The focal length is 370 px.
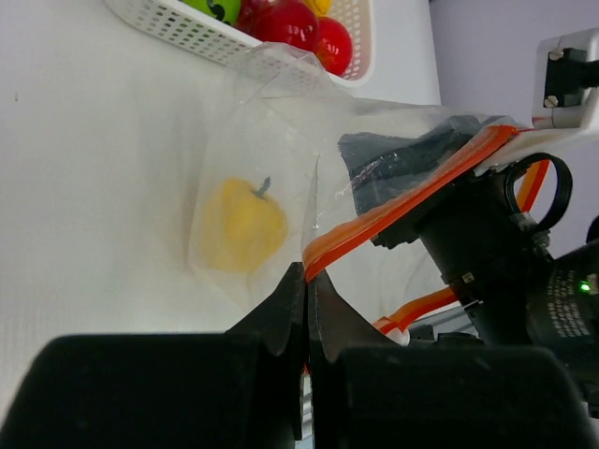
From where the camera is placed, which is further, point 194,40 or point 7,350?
point 194,40

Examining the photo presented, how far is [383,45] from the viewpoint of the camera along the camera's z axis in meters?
0.672

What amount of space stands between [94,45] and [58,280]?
215 mm

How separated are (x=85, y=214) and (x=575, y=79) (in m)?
0.349

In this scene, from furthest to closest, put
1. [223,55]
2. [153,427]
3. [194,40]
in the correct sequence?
[223,55]
[194,40]
[153,427]

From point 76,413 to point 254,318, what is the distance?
0.194 ft

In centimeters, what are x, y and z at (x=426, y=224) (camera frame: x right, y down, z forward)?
(7.2, 0.0, 21.6)

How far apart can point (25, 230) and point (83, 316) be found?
83 mm

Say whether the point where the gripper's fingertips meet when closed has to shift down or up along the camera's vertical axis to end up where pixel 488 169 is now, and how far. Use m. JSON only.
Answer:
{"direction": "up", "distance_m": 0.049}

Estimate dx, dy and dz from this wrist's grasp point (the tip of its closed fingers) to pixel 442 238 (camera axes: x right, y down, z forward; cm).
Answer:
(7.9, -1.1, 6.2)

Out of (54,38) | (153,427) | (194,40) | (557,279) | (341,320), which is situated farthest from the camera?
(194,40)

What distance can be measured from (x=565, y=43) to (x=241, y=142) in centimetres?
30.5

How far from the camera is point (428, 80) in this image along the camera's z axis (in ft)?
2.546

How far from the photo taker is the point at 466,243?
20.2cm

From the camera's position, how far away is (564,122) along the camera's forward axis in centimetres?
15.9

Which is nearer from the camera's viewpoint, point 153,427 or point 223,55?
point 153,427

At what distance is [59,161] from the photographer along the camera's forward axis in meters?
0.305

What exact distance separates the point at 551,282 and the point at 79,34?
40.6cm

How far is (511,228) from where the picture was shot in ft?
0.636

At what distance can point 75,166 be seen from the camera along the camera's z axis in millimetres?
313

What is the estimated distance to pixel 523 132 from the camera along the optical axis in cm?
17.9

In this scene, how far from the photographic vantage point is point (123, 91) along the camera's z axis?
13.68 inches

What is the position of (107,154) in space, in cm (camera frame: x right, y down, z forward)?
(-18.0, -6.4, 33.2)

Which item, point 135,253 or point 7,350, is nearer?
point 7,350

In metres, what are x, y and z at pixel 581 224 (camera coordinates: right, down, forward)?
(0.502, -0.002, 0.654)

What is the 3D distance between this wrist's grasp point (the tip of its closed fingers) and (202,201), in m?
0.263

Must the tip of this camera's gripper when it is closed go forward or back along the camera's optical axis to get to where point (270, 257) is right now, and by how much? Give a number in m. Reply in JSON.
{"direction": "forward", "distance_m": 0.224}
